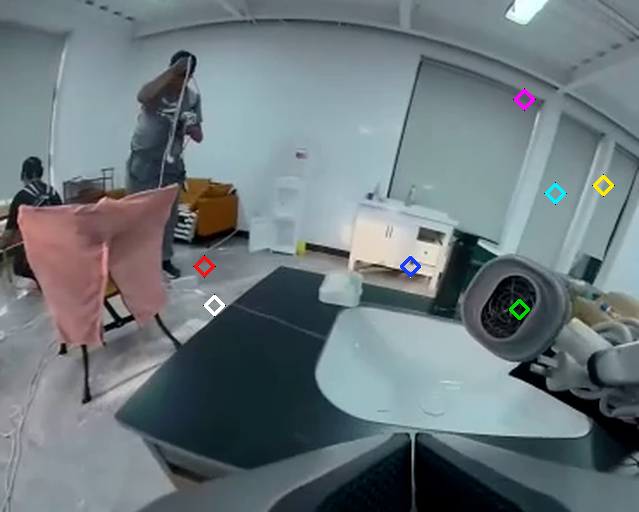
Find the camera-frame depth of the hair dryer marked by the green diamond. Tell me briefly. About 0.13 meters from the camera.
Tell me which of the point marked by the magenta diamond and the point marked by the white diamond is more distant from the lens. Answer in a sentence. The point marked by the magenta diamond lies farther out.
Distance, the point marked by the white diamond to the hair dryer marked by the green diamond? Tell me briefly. Around 2.02 meters.
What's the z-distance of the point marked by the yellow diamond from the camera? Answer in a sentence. I'd say 2.21 meters.
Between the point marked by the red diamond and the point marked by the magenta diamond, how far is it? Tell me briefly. Straight line: 3.99 meters.
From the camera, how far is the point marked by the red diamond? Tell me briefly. Looks like 2.55 meters.
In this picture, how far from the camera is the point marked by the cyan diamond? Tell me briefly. Around 2.47 meters.
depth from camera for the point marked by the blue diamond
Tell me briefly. 2.66 meters or so.
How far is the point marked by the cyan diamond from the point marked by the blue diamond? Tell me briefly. About 2.23 meters, straight-line.
